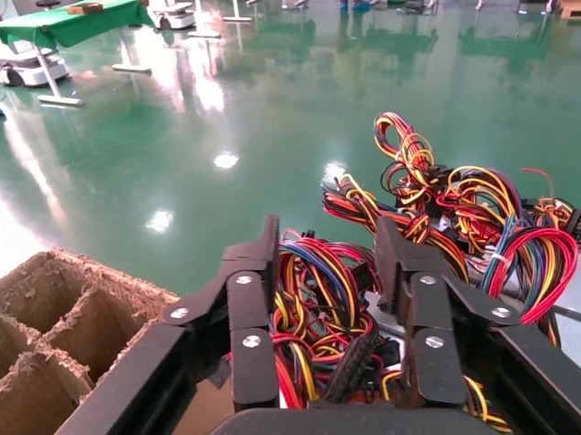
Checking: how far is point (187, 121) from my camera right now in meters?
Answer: 3.18 m
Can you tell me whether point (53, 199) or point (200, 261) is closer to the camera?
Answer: point (200, 261)
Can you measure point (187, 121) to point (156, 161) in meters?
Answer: 0.62 m
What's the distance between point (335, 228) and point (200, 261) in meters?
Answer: 0.68 m
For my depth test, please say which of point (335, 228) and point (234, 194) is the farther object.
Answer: point (234, 194)
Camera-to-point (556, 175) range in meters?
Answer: 2.33 m
